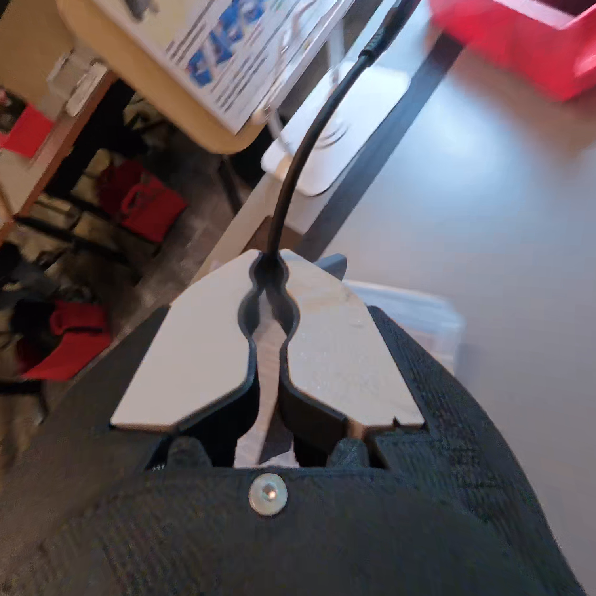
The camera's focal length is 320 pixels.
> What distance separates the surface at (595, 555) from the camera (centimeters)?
29.1 cm
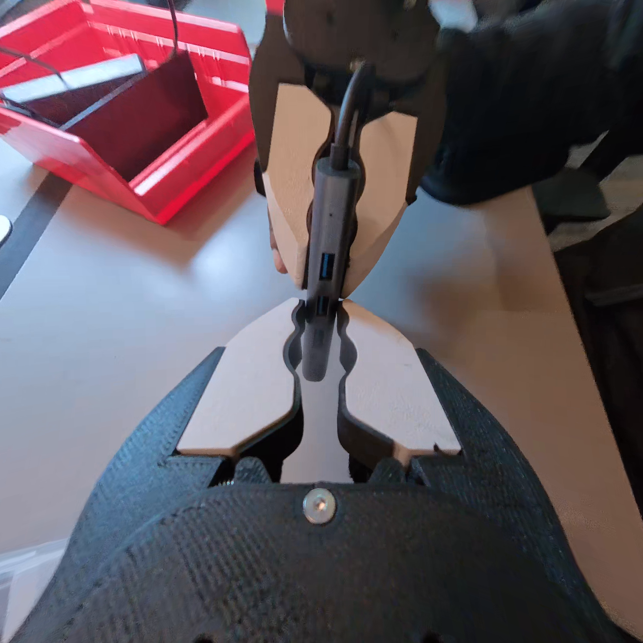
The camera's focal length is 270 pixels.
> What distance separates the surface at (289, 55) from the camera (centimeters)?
12.3 cm
